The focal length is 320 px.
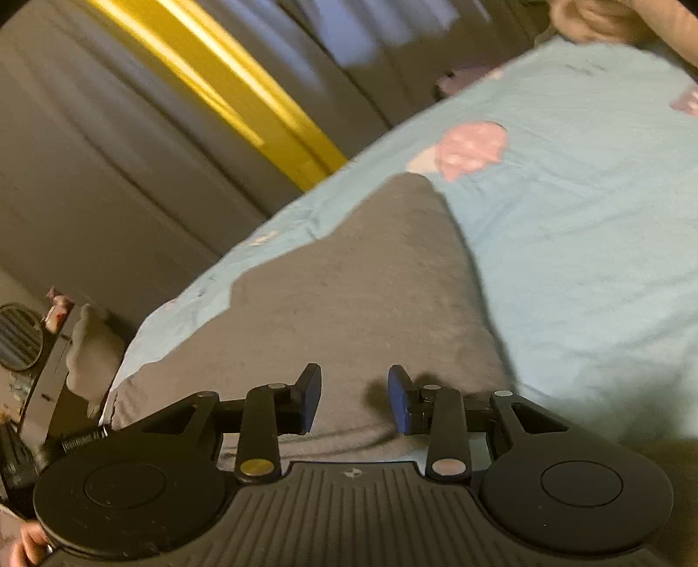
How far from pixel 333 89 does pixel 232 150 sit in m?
0.440

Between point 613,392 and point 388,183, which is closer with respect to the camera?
point 613,392

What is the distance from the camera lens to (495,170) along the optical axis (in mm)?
302

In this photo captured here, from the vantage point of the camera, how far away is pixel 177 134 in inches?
38.46

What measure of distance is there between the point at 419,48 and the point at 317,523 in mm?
1314

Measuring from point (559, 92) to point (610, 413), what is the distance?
1.298ft

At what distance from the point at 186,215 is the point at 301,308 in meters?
1.128

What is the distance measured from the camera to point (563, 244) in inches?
8.43

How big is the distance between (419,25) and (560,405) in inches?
50.02

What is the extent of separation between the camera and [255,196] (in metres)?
1.215

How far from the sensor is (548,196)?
0.245m

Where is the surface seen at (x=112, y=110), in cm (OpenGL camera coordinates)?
(-92.7, 71.7, -83.0)

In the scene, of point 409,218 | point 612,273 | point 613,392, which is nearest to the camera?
point 613,392

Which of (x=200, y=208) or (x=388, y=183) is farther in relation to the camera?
(x=200, y=208)

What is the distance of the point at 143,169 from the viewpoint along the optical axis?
1013mm

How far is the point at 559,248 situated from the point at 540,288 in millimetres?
40

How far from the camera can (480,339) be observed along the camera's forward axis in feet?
0.596

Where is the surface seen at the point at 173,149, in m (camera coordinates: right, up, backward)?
(-0.685, 0.561, -1.006)

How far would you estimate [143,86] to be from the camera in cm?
82.6

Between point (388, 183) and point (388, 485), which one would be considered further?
point (388, 183)

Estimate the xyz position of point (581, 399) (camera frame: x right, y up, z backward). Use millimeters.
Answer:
(133, -60, -148)

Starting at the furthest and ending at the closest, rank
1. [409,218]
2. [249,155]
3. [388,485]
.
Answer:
[249,155]
[409,218]
[388,485]

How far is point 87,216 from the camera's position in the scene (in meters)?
1.064
